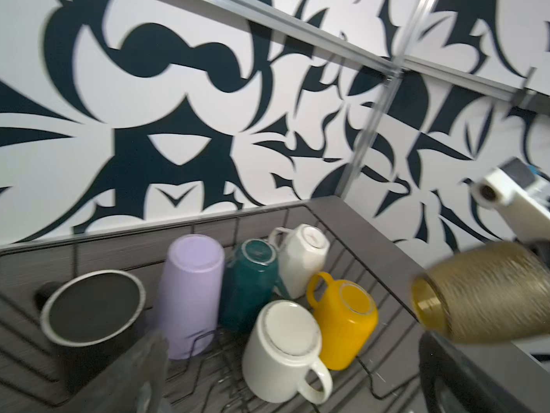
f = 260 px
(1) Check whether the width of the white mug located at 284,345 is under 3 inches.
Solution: No.
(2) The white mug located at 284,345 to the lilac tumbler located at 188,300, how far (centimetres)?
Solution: 11.9
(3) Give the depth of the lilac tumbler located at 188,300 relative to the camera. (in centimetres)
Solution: 29.2
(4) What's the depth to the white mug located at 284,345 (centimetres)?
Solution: 29.7
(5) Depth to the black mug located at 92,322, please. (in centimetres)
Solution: 23.9
